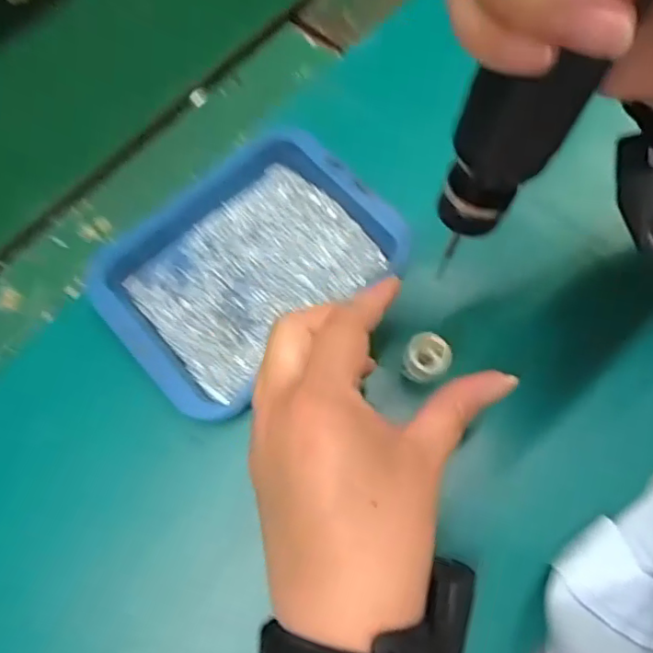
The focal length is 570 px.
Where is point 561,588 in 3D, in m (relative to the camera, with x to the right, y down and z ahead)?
(0.103, 0.114, 0.250)

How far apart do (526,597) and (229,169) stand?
0.284m

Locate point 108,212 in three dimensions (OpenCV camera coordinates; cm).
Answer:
(-13.5, -7.0, 35.4)

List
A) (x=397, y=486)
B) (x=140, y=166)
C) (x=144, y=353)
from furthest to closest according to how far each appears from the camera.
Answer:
1. (x=140, y=166)
2. (x=144, y=353)
3. (x=397, y=486)

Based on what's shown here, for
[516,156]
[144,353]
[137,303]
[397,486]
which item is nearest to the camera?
[516,156]

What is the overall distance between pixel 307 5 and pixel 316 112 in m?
0.091

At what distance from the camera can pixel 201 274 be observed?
33.3cm

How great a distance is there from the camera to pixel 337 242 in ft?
1.086

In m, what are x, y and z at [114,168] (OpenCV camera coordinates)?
(-0.137, -0.102, 0.369)

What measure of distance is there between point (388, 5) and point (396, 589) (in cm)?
37.7

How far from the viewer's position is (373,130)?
1.209 ft

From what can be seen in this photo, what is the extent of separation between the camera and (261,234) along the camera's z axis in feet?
1.117

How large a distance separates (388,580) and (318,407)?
63 millimetres

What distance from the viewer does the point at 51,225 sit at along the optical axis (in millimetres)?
351

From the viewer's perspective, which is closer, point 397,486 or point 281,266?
point 397,486

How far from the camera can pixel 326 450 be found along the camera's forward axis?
20.3cm

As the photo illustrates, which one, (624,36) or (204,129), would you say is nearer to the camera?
(624,36)

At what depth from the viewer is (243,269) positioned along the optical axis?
13.15 inches

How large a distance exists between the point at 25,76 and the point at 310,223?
0.908ft

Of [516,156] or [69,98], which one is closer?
[516,156]

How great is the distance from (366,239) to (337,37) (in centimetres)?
16.2

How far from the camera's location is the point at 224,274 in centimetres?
33.3

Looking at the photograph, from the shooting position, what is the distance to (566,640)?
0.229 meters
